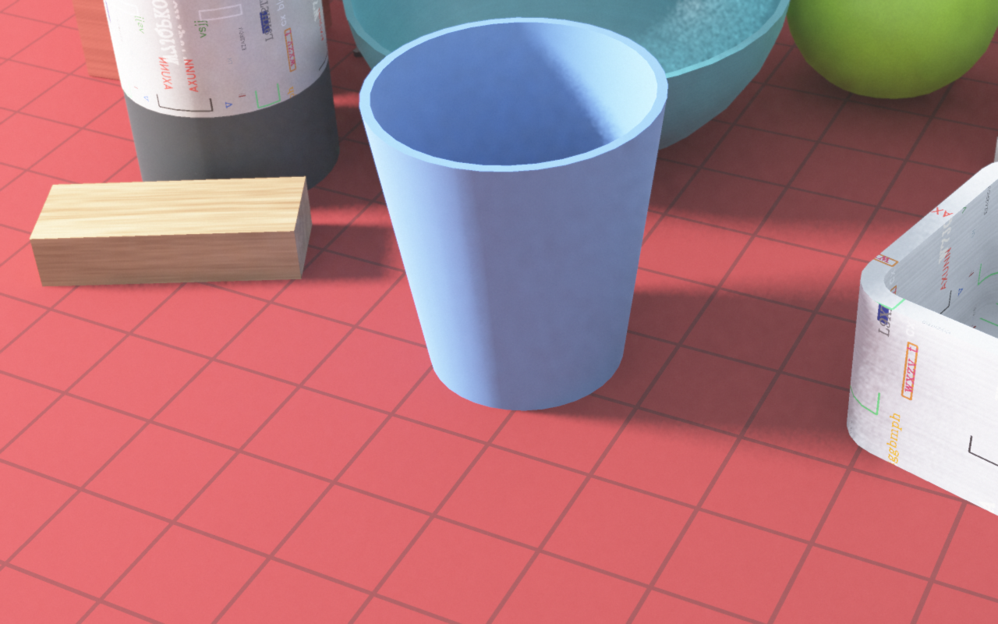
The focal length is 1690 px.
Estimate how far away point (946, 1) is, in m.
0.604
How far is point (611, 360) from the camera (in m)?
0.520
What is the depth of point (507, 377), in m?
0.506
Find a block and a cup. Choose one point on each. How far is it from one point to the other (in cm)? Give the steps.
Block: pixel (173, 232), depth ≈ 56.9 cm
Cup: pixel (520, 233), depth ≈ 46.4 cm
Difference in the image plane ≈ 11.6 cm
Depth difference = 56.9 - 46.4 = 10.5 cm
Distance = √(difference in the image plane² + depth difference²) = √(11.6² + 10.5²) = 15.6 cm
